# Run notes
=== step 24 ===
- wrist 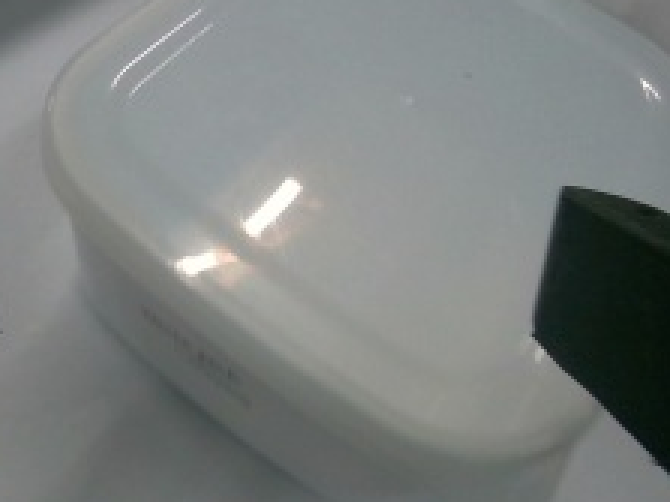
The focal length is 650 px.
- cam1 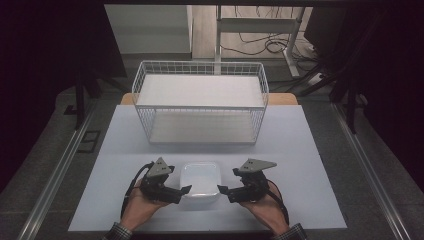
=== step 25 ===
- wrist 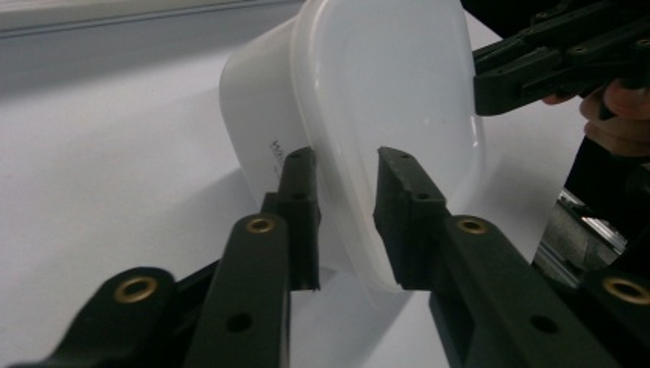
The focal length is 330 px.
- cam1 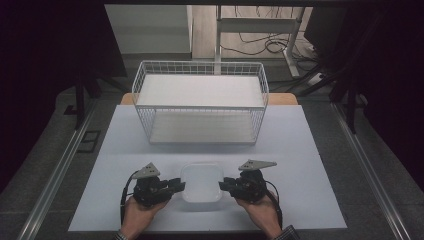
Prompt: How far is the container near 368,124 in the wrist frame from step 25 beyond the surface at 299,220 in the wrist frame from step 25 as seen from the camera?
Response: 4.6 centimetres, approximately.

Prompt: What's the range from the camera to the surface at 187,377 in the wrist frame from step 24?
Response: Approximately 15.4 centimetres.

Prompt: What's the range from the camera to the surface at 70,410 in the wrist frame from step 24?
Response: That's 14.8 centimetres.

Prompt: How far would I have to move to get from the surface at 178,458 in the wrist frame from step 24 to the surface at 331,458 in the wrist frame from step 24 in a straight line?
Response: Approximately 3.6 centimetres.

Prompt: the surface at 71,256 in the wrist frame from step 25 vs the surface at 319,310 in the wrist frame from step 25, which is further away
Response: Probably the surface at 319,310 in the wrist frame from step 25.

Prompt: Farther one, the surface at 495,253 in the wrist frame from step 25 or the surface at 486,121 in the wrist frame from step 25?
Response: I think the surface at 486,121 in the wrist frame from step 25.

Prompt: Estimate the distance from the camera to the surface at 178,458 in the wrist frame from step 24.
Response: Depth: 15.1 centimetres.

